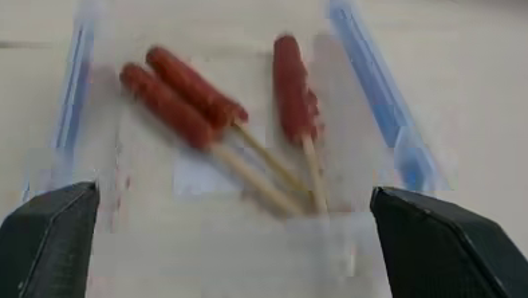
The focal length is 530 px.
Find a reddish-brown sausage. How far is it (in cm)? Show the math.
Position in the image: (295, 98)
Edges: (274, 93), (306, 86)
Size in the image = √((306 − 274)² + (93 − 86)²) = 33 px
True size ≈ 1.7 cm
Depth = focal length × true size ÷ size in the image = 530 × 1.7 ÷ 33 = 27.3 cm
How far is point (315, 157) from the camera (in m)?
0.252
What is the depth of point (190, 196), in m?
0.252
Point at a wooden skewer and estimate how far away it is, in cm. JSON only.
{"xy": [229, 159], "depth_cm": 25.9}
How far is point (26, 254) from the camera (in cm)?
6.8
